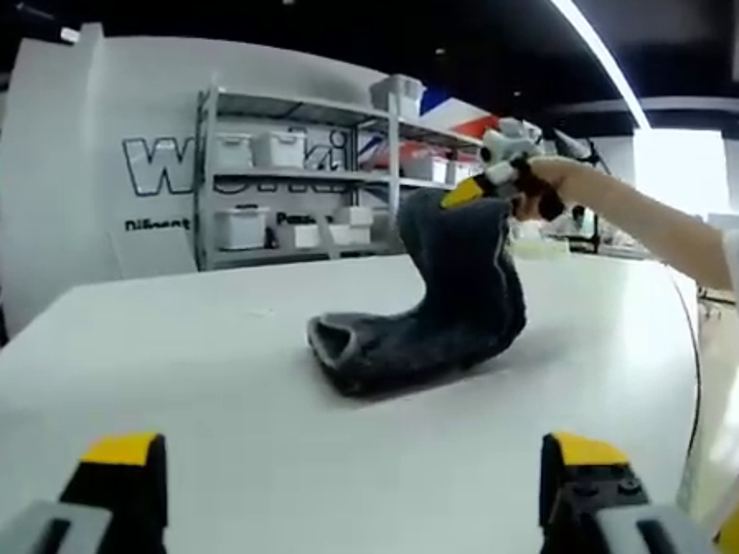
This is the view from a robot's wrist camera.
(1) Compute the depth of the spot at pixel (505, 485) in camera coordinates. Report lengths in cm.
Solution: 17.4 cm.
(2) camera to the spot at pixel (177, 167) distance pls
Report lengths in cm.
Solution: 216.6 cm.
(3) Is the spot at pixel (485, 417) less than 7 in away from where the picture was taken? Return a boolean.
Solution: False
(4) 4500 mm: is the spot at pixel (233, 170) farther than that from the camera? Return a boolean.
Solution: False
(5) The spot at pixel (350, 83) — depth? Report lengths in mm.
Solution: 3288 mm.
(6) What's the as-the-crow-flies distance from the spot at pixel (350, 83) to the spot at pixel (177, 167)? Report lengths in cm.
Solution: 206.2 cm.
